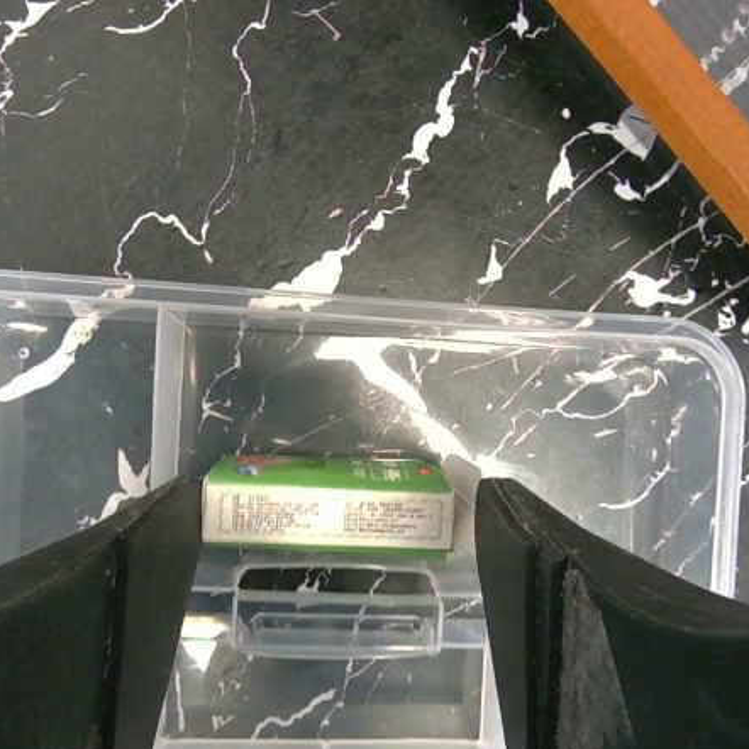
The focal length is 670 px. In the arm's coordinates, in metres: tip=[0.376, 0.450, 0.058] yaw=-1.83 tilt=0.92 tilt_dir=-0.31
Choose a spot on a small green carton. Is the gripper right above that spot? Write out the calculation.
Small green carton: pixel (265, 500)
Spot straight below the gripper: (337, 488)
Error right in the image: about -0.016 m
Error up in the image: about -0.002 m
Image right, in the arm's axes = (cos(yaw), sin(yaw)) = (cos(-1.83), sin(-1.83)) = (-0.256, -0.967)
Image up, in the arm's axes = (-sin(yaw), cos(yaw)) = (0.967, -0.256)
Move = error right * image right + error up * image up = -0.016 * (-0.256, -0.967) + (-0.002) * (0.967, -0.256) = (0.002, 0.016) m
Goal = tip + move = (0.376, 0.450) + (0.002, 0.016) = (0.378, 0.466) m
Distance to move = sqrt(0.002^2 + 0.016^2) = 0.016 m
Lined up (within 0.02 m)? 0.016 < 0.02, so yes
